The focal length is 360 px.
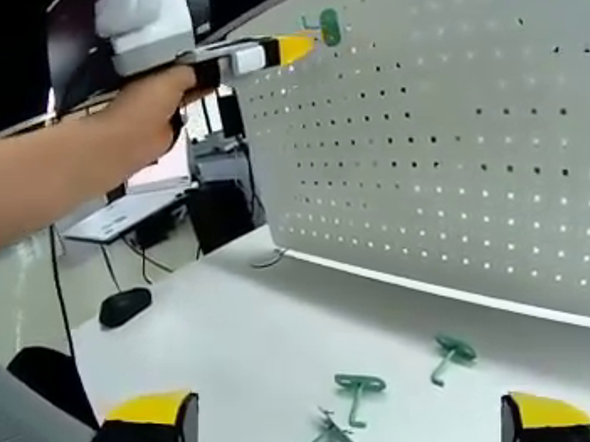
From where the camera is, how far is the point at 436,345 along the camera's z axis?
0.998 feet

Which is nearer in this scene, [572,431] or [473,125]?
[572,431]

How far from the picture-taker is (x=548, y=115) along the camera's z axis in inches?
8.83

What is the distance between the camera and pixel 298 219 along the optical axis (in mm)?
532

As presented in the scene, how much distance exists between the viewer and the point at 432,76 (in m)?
0.292

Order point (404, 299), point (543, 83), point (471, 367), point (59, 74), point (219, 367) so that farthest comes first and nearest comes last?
point (59, 74) → point (404, 299) → point (219, 367) → point (471, 367) → point (543, 83)

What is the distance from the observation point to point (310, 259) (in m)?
0.557

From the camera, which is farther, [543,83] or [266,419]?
[266,419]

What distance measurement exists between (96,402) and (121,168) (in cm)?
26.9

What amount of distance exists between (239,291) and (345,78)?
326 mm

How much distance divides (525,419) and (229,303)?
1.442 feet

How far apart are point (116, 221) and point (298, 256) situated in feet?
1.378

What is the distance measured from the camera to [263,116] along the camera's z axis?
0.505 m

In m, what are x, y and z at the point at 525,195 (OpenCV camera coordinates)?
(0.202, -0.024, 0.266)

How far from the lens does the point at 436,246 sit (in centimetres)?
36.3

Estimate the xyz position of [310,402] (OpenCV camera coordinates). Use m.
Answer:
(0.009, 0.157, 0.280)

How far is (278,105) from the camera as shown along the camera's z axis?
469 mm

